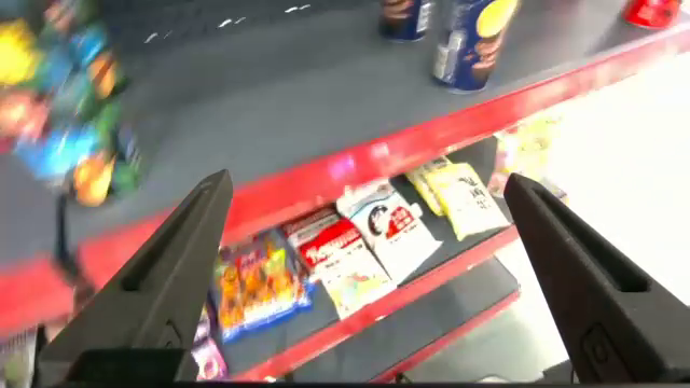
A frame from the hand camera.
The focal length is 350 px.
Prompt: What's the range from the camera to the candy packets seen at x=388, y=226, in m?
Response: 0.736 metres

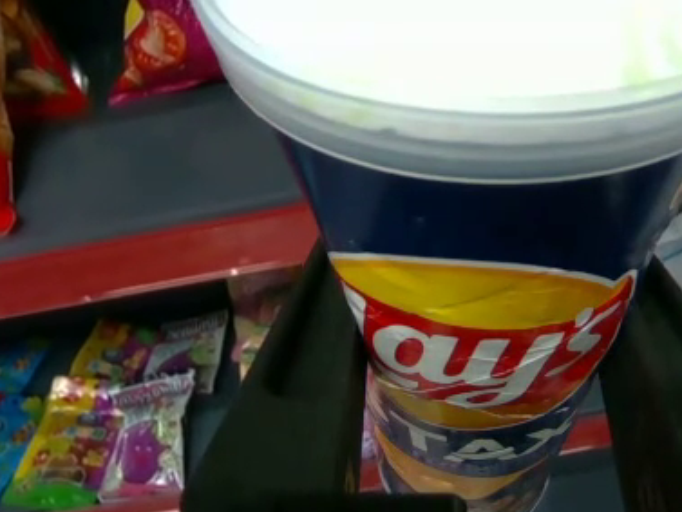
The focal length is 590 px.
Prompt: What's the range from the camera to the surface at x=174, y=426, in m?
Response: 0.769 metres

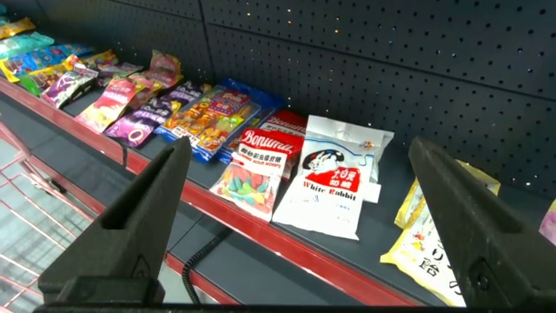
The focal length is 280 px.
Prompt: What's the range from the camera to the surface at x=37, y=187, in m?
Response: 1.080 metres

